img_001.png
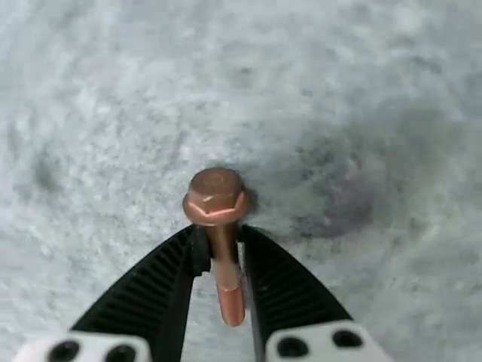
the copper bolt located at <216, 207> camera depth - 0.099 m.
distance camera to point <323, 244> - 0.120 m.
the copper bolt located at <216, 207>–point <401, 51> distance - 0.062 m.
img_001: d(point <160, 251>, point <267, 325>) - 0.043 m.
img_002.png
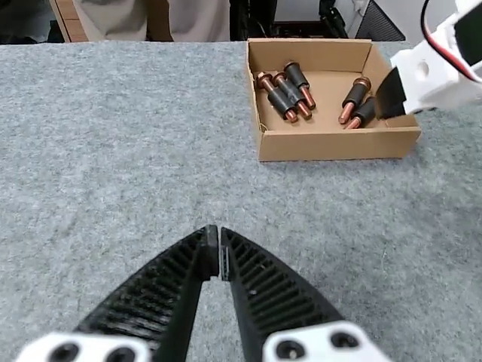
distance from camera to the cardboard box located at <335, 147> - 0.323 m.
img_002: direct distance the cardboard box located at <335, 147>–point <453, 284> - 0.145 m.
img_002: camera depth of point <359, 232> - 0.290 m.
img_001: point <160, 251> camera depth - 0.110 m.
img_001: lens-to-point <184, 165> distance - 0.108 m.
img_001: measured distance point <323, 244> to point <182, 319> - 0.054 m.
